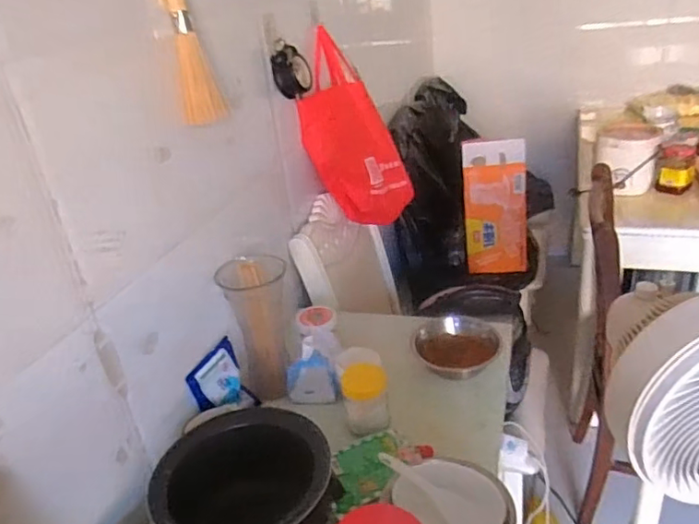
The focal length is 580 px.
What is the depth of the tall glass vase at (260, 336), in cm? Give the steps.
Edges: (258, 255), (261, 401)
Physical span ≈ 25.9 cm
Apparent span = sqrt((261 - 258)^2 + (401 - 255)^2) = 146 px
Distance = focal length * physical span / apparent span = 580 * 25.9 / 146 = 102.9 cm
